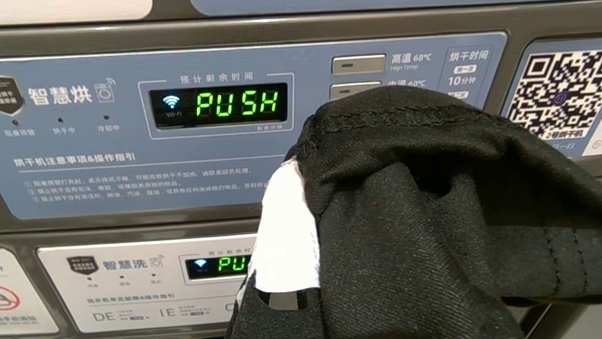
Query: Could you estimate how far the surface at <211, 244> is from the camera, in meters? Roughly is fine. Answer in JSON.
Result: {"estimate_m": 0.30}
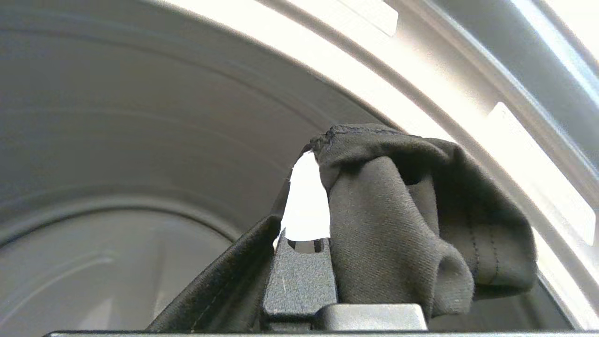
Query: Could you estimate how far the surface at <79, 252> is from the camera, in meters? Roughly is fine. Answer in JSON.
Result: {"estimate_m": 0.57}
